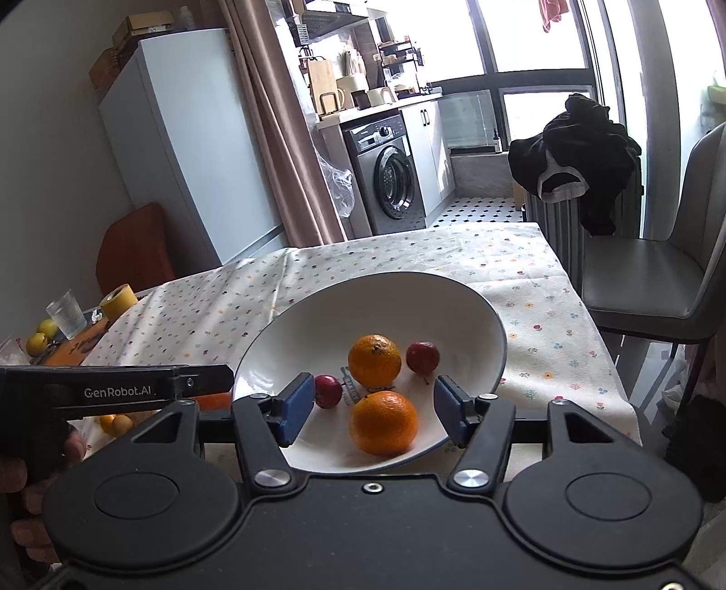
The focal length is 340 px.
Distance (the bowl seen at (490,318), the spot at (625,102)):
68.4 inches
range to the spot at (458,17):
73.9 inches
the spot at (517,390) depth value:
8.4 inches
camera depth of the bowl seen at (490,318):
9.3 inches
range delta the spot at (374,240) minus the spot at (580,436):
17.0 inches
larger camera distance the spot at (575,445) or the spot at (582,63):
the spot at (582,63)
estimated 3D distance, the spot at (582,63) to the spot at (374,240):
96.8 inches
